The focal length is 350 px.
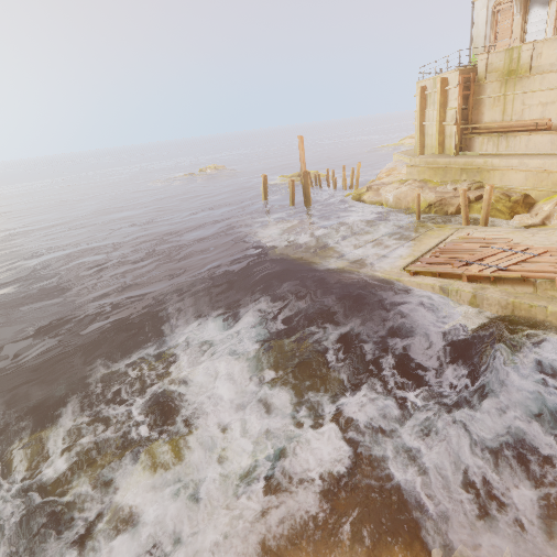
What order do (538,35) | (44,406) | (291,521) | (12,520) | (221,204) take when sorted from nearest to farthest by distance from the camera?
(291,521)
(12,520)
(44,406)
(538,35)
(221,204)

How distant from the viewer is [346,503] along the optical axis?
6414 millimetres

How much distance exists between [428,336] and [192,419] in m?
7.44

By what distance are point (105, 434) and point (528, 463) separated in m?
9.33

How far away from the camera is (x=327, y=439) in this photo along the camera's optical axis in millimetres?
7808

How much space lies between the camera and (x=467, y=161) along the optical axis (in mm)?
20416

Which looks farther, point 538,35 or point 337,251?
point 538,35

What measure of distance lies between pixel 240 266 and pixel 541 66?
19041 mm

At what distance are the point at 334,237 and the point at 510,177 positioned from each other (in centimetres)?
1003

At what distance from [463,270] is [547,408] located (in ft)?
16.6

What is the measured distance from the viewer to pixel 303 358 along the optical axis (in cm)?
1042

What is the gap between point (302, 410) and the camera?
8.59 meters

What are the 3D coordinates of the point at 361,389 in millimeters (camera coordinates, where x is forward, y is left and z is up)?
(9309, -2169, -2839)

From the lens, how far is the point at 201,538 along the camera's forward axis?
635 centimetres

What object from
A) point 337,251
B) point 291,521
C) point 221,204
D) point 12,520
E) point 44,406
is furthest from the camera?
point 221,204

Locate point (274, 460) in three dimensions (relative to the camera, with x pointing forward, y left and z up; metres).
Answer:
(7.30, 0.07, -3.62)

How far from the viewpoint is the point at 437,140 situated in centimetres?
2358

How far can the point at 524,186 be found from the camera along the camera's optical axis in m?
18.1

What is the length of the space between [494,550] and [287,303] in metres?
10.3

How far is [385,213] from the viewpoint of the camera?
23383mm

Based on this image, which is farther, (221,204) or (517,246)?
(221,204)

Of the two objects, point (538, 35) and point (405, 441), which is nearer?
point (405, 441)

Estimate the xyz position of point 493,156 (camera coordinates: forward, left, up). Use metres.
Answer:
(19.89, -12.54, 7.12)
